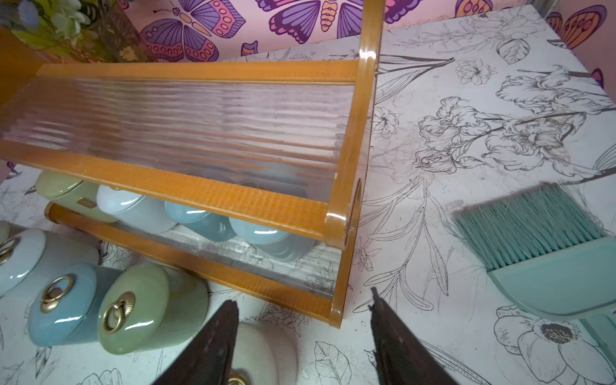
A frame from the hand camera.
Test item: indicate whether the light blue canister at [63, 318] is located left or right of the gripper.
Left.

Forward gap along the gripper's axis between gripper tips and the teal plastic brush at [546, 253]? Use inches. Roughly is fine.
4 in.

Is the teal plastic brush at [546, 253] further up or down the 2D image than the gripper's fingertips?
Up.

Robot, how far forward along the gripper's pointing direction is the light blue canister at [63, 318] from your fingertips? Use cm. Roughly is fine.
7 cm.

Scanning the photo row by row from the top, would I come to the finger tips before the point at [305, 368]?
Yes.

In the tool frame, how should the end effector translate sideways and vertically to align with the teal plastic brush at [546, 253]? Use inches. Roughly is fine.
10 in to the right, 3 in down.

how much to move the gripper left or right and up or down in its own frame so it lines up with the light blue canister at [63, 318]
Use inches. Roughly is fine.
9 in to the left, 4 in down.

